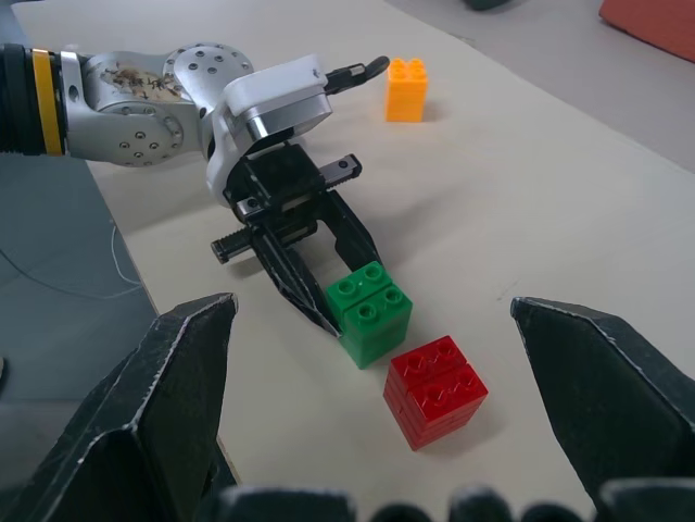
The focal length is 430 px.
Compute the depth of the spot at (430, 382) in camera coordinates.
18.4 cm, roughly.
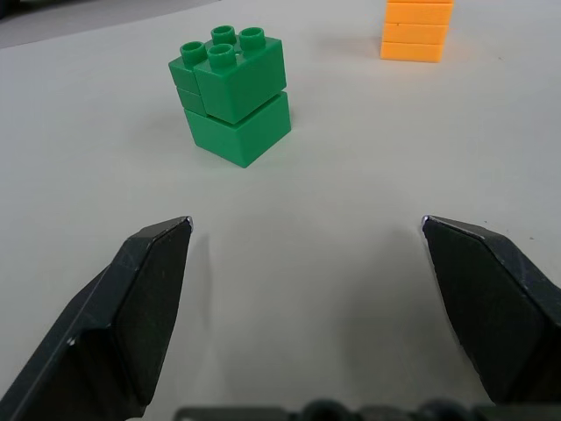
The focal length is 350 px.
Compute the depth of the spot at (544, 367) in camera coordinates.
6.0 cm, roughly.
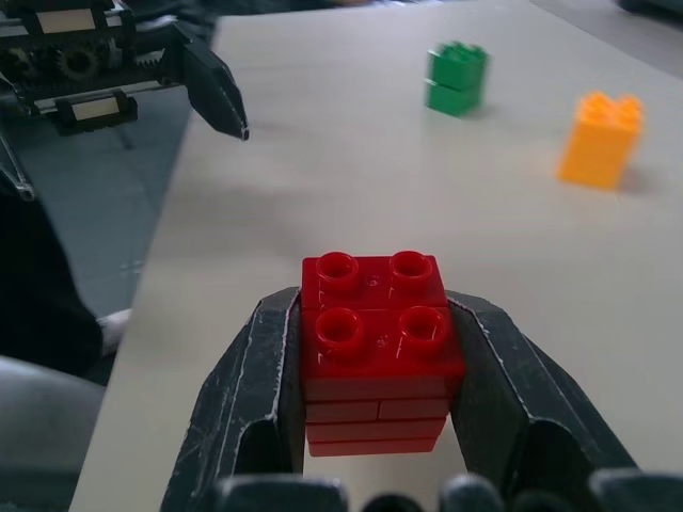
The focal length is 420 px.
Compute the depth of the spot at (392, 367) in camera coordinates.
7.6 cm, roughly.
